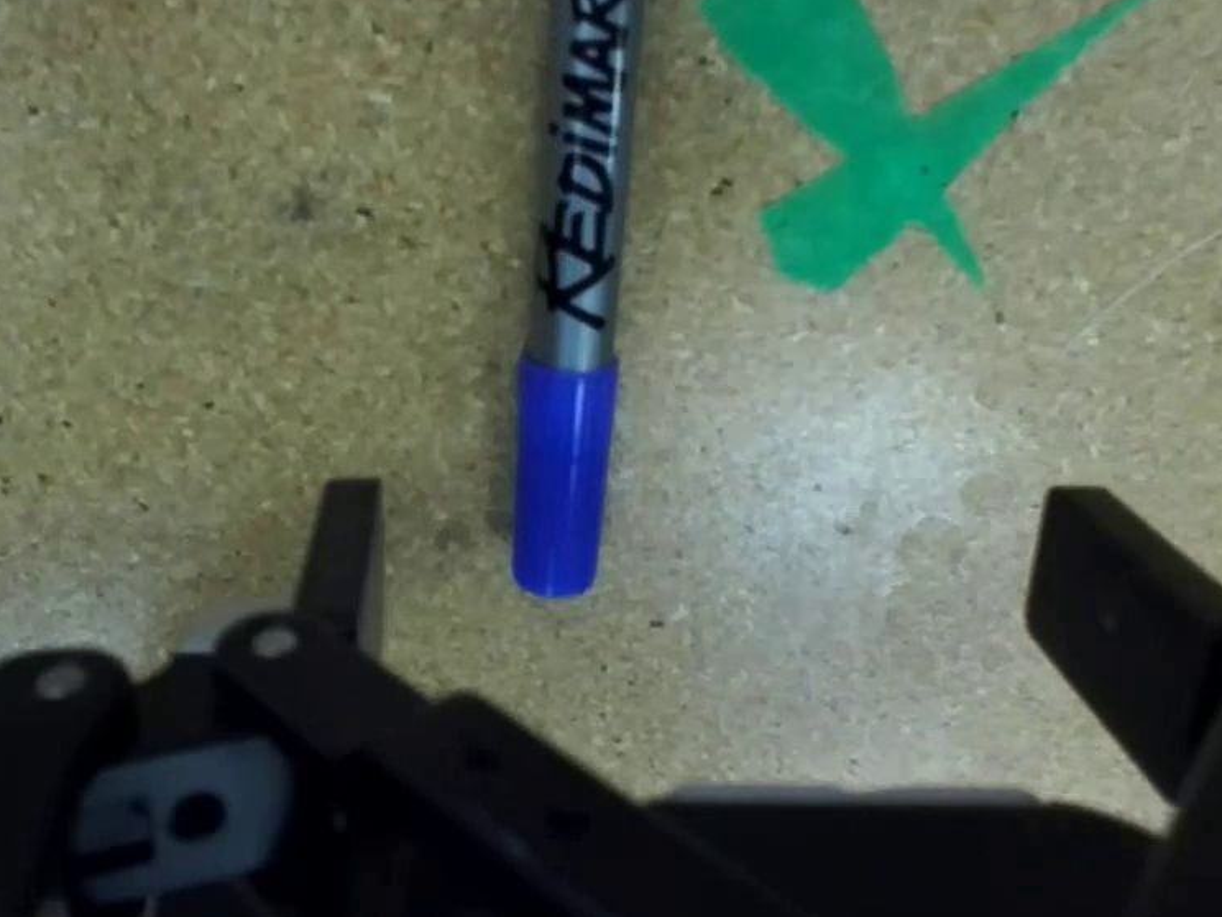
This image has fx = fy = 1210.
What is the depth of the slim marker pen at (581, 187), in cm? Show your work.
Actual span ~ 1.2 cm
Endpoints: (547, 185), (626, 191)
Span in the image = sqrt((626 - 547)**2 + (191 - 185)**2) = 79 px
Depth = focal length * actual span / span in the image = 1210 * 1.2 / 79 = 18.4 cm
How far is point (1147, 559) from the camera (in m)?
0.14
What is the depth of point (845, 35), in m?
0.20
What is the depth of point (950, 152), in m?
0.20
